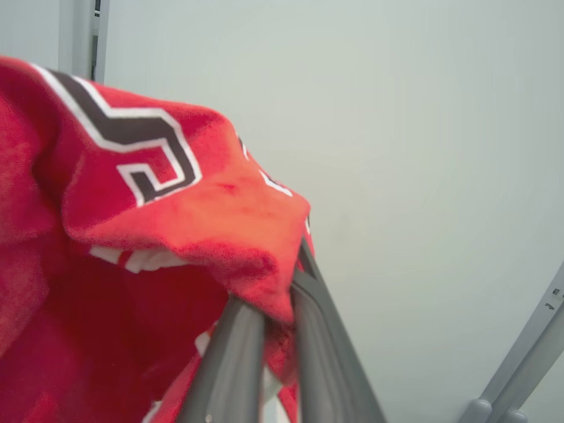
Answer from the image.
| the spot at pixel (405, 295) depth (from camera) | 56.3cm |
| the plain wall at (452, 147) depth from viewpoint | 47.7cm |
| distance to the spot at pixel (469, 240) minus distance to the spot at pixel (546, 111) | 8.0cm |
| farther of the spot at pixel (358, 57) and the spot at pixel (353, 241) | The spot at pixel (353, 241) |
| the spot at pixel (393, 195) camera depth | 52.3cm |
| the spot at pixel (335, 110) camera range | 50.3cm |
